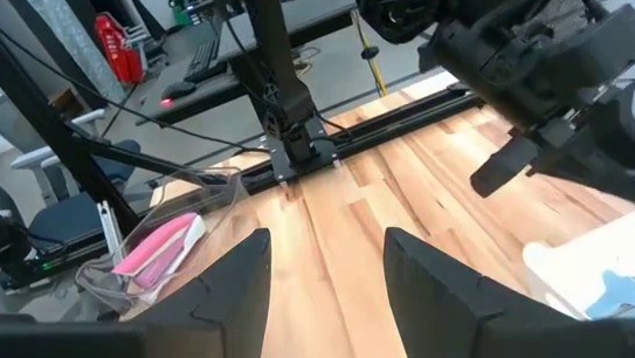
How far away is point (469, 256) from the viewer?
47.2cm

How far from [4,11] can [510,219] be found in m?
4.667

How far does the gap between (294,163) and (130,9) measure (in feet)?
17.984

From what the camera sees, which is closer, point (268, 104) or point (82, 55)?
point (268, 104)

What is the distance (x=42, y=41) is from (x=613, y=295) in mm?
4707

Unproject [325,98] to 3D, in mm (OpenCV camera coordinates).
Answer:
(62, -662, 3145)

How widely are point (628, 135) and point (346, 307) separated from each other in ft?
1.062

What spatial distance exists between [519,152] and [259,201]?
19.54 inches

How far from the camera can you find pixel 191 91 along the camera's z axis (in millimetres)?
1191

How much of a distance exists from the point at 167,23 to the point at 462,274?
20.042 ft

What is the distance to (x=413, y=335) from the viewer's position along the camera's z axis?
0.286 feet

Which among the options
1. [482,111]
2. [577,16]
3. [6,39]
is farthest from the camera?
[482,111]

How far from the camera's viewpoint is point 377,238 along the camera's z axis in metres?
0.545

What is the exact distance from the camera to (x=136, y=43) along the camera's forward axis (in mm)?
4703

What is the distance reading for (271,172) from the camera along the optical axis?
0.742 metres

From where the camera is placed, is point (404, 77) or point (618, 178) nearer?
point (618, 178)

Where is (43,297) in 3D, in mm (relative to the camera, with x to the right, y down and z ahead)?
(-1083, 470, 1422)

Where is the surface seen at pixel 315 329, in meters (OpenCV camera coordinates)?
(-0.003, 0.181, 0.456)

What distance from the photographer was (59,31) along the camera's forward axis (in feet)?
13.321

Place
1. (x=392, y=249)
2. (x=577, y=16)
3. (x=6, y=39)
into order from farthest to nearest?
(x=6, y=39) > (x=577, y=16) > (x=392, y=249)

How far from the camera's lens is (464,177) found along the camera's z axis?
59.0 centimetres

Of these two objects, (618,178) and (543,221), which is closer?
(618,178)

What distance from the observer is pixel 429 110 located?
0.750 m
